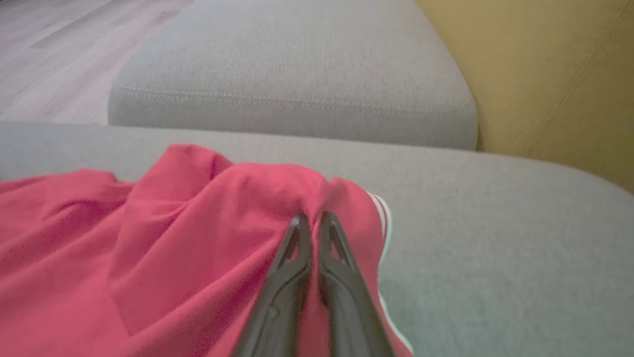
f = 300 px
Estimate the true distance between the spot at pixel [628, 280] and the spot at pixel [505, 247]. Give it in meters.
0.083 m

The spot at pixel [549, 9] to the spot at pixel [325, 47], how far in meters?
0.279 m

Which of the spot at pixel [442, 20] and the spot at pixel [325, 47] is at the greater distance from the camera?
the spot at pixel [442, 20]

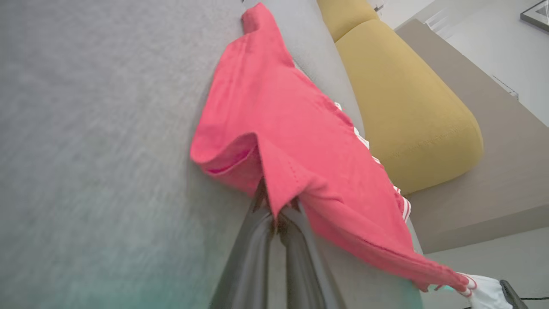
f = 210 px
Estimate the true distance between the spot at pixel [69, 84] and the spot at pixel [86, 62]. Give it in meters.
0.016 m

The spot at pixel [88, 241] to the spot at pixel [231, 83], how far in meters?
0.127 m

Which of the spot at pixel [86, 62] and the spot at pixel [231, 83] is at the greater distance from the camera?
the spot at pixel [231, 83]

